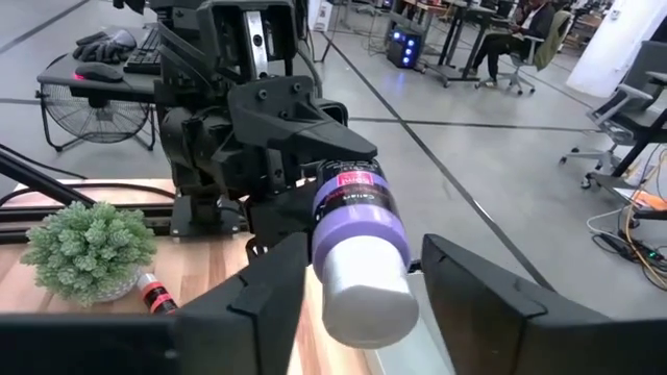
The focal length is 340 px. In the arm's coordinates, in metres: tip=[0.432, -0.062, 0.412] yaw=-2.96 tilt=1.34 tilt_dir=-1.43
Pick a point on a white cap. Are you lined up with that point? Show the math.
White cap: pixel (364, 297)
Going straight down, the gripper lands at: (366, 245)
Error right in the picture ≈ -0.003 m
Error up in the picture ≈ -0.023 m
Picture right, in the arm's axes = (cos(yaw), sin(yaw)) = (cos(-2.96), sin(-2.96)) = (-0.984, -0.181)
Picture up, in the arm's axes = (-sin(yaw), cos(yaw)) = (0.181, -0.984)
Move = error right × picture right + error up × picture up = -0.003 × (-0.984, -0.181) + (-0.023) × (0.181, -0.984) = (-0.001, 0.023) m
Target = tip + move = (0.432, -0.062) + (-0.001, 0.023) = (0.431, -0.039) m
Length of the move = √((-0.001)² + 0.023²) = 0.023 m
Lined up (within 0.02 m)? 0.023 ≥ 0.02, so no
